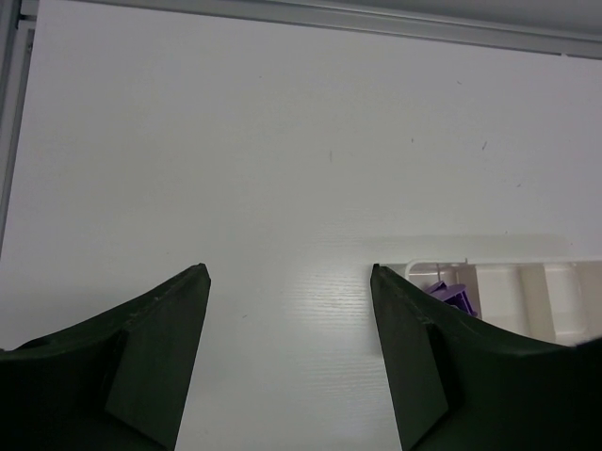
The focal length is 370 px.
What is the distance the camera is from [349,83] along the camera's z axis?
18.19 inches

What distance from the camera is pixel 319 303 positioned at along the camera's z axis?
0.399 meters

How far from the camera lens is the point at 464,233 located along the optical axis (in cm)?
44.4

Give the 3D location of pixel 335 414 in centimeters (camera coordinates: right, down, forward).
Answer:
(3.6, 19.5, 37.7)

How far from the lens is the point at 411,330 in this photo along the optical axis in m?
0.097

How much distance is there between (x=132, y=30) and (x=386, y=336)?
464mm

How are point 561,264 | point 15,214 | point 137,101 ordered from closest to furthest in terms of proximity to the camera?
1. point 15,214
2. point 137,101
3. point 561,264

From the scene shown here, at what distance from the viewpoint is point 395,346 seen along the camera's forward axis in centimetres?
11.3

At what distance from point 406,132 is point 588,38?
0.351 m

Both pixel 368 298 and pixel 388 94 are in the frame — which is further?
pixel 388 94

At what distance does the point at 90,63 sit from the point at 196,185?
184 mm

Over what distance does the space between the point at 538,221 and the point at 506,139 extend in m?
0.115

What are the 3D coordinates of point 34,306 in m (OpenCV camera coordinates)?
(-0.257, 0.078, 0.355)

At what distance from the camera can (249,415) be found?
1.195 feet

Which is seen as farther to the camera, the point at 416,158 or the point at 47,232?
the point at 416,158

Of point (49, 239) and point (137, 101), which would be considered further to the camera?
point (137, 101)

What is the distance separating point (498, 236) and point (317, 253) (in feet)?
0.755

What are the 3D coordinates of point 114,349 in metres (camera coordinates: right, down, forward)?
(-0.039, 0.026, 0.077)

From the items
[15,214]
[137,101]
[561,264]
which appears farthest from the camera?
[561,264]

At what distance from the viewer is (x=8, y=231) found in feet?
1.197

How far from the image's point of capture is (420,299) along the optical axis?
10.2 centimetres

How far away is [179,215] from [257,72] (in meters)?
0.197

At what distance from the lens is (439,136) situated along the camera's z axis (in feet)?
1.531
